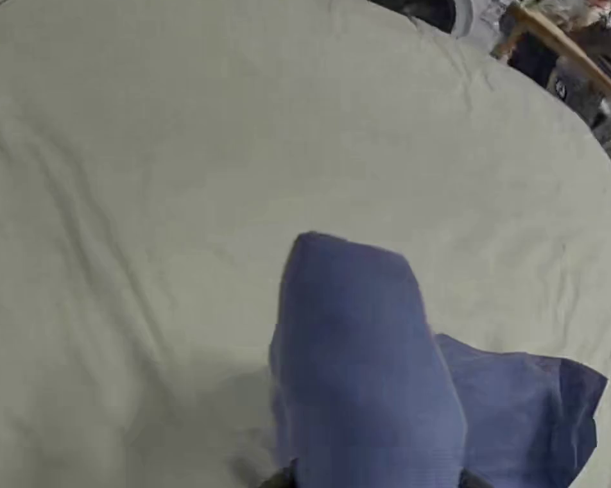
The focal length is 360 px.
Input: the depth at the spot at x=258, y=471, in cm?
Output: 19.6 cm.
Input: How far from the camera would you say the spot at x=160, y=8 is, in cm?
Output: 46.4 cm.
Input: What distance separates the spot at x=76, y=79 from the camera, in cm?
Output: 33.2 cm.
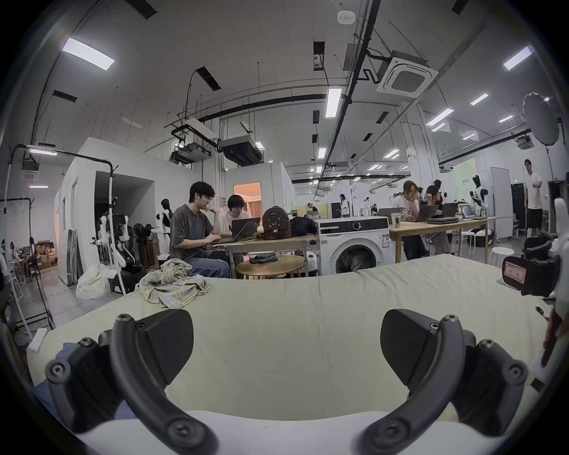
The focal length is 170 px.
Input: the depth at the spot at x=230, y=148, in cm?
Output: 483.2 cm.
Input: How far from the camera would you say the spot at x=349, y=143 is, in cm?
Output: 765.7 cm.
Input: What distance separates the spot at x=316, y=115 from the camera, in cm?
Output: 590.9 cm.
